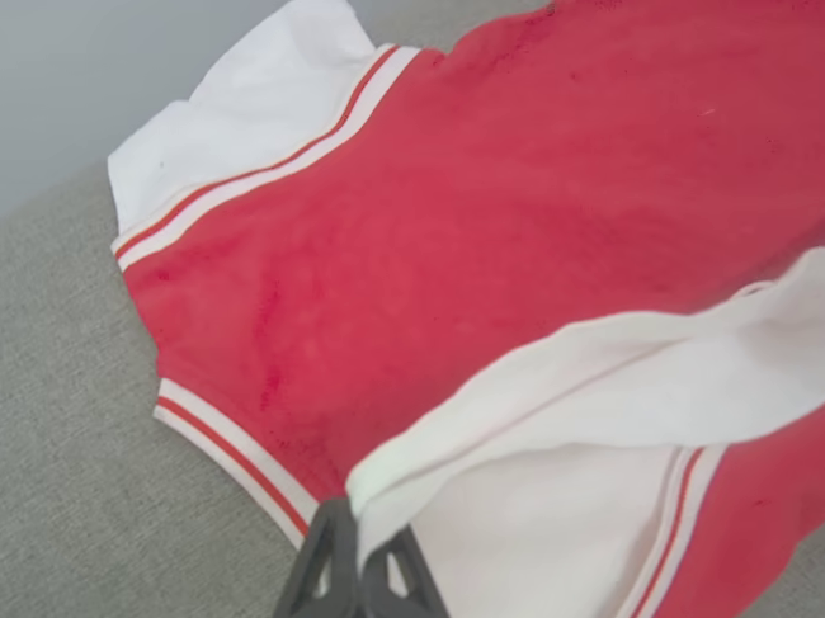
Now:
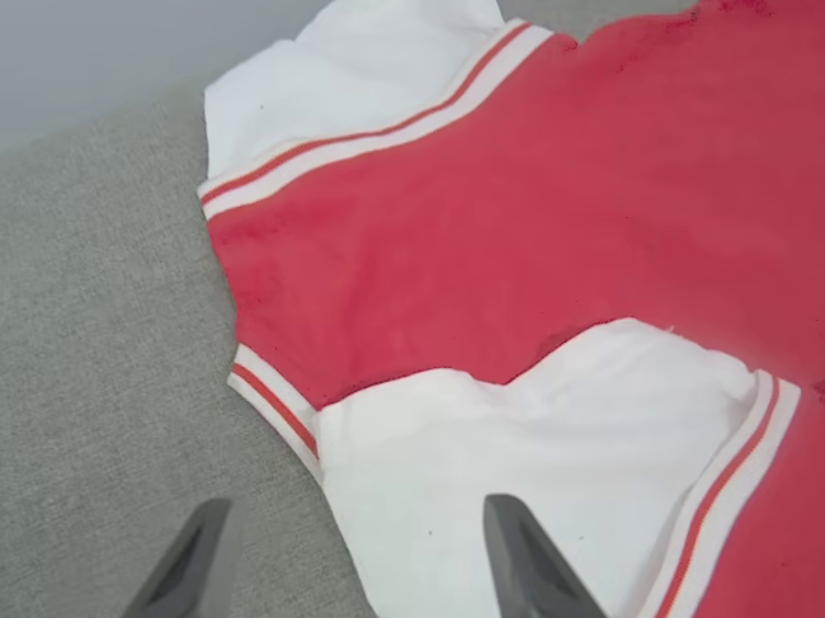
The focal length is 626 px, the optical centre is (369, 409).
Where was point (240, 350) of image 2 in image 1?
[163, 384]
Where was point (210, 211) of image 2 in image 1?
[123, 264]
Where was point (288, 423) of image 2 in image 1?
[216, 443]
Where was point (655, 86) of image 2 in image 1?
[525, 79]
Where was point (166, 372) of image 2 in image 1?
[99, 417]
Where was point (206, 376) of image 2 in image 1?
[137, 414]
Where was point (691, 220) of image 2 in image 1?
[576, 190]
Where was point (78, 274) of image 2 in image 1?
[11, 343]
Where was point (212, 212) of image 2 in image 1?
[126, 264]
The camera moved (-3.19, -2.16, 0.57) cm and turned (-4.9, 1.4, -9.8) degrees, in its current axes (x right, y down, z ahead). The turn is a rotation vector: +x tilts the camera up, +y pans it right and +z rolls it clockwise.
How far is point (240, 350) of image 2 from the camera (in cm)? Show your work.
In image 1: (163, 384)
Lens distortion: small
Without the rotation = (163, 384) rotated by (4.9, -1.4, 9.8) degrees = (156, 293)
Parallax in x = 156 − 240 = -84 px
Pixels from centre = 156 − 369 = -213 px
Depth = (focal length × move right − pixels from centre × move ahead) / parallax = (626 × (-3.19) − (-213) × 0.57) / (-84) = (-1996.94 − (-121.41)) / (-84) = -1875.53 / (-84) = 22.3 cm
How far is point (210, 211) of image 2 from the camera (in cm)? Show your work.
In image 1: (123, 264)
Lens distortion: small
Without the rotation = (123, 264) rotated by (4.9, -1.4, 9.8) degrees = (132, 162)
Parallax in x = 132 − 210 = -78 px
Pixels from centre = 132 − 369 = -237 px
Depth = (focal length × move right − pixels from centre × move ahead) / parallax = (626 × (-3.19) − (-237) × 0.57) / (-78) = (-1996.94 − (-135.09)) / (-78) = -1861.85 / (-78) = 23.9 cm
